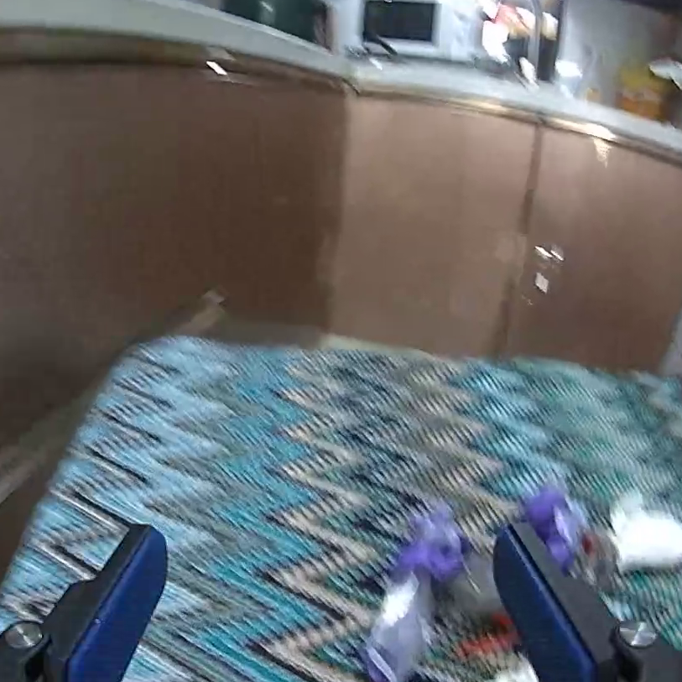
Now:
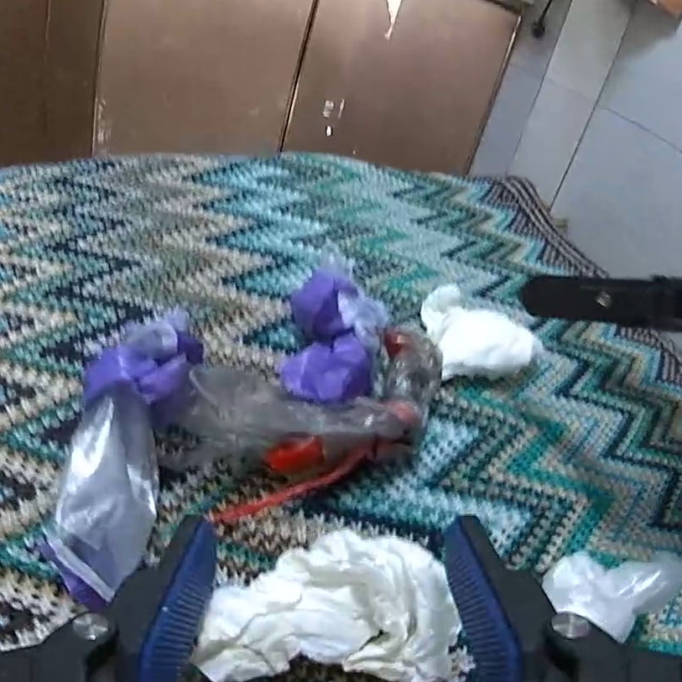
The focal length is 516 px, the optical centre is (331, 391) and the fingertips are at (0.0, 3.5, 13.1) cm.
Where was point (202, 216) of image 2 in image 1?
[457, 420]
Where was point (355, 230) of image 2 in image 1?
[571, 439]
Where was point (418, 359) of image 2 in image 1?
[603, 556]
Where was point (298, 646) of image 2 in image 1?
out of view
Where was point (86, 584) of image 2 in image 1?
[386, 678]
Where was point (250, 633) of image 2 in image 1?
out of view
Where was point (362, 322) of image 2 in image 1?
[569, 530]
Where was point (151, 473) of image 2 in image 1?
[430, 619]
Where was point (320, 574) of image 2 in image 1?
out of view
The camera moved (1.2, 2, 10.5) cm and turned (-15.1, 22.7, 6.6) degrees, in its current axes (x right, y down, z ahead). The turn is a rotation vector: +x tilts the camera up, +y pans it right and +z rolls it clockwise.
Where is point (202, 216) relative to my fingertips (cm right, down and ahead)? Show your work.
Same point in image 1: (457, 420)
Lens distortion: too large to triangulate
Estimated depth ≈ 29.4 cm
Right of the camera ≈ -7.8 cm
Down from the camera ≈ -10.6 cm
Offset = (right, down, depth) − fingertips = (-7.8, -10.6, 29.4) − (0.0, 3.5, 13.1) = (-7.8, -14.1, 16.3) cm
If I closed now, would that point be between the fingertips? no
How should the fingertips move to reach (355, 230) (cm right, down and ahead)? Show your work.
Same point in image 1: (571, 439)
Lens distortion: too large to triangulate
Estimated depth ≈ 32.5 cm
Right of the camera ≈ 1.5 cm
Down from the camera ≈ -10.5 cm
Offset = (right, down, depth) − fingertips = (1.5, -10.5, 32.5) − (0.0, 3.5, 13.1) = (1.5, -14.0, 19.4) cm
If I closed now, would that point be between the fingertips? no
